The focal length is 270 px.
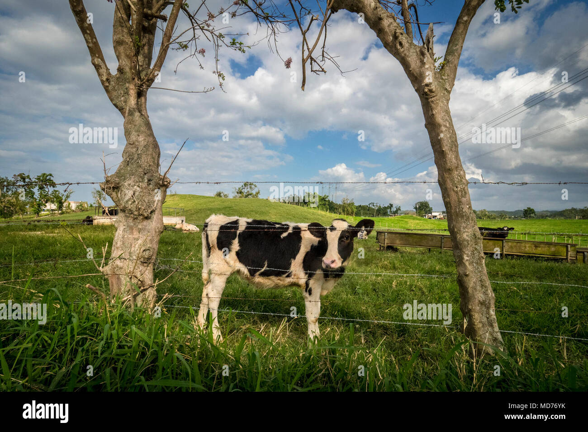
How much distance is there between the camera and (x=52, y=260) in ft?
11.9

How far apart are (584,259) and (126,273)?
14411 mm

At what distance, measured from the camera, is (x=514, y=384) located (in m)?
2.07

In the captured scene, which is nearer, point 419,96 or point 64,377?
point 64,377

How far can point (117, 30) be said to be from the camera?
4.21 m

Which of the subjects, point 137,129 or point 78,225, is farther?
point 78,225

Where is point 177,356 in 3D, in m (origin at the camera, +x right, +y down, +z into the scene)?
(-0.82, 1.00, 1.91)

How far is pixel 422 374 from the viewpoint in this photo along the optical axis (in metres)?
2.50

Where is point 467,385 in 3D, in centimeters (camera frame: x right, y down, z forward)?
(135, 132, 210)

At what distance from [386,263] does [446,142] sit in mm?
5748

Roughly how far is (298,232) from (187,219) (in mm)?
16510

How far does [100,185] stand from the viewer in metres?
3.67

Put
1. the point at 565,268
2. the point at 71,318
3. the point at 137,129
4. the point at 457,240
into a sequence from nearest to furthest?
1. the point at 71,318
2. the point at 457,240
3. the point at 137,129
4. the point at 565,268

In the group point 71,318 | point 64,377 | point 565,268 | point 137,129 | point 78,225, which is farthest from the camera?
point 78,225

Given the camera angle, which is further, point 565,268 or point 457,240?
point 565,268

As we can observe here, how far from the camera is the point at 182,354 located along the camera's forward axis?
206 centimetres

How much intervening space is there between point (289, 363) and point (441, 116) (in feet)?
10.5

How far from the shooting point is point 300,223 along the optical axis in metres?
4.79

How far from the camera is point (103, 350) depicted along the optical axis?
77.3 inches

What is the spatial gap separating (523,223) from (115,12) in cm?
2158

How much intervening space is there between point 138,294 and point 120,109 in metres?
2.85

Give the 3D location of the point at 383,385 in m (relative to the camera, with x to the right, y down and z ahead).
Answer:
(0.63, 1.20, 1.90)

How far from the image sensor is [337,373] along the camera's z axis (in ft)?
6.58
